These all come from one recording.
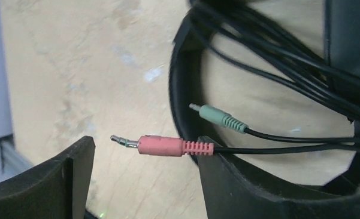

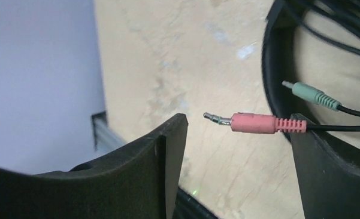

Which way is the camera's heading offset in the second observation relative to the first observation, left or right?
left
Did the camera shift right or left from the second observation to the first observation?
right
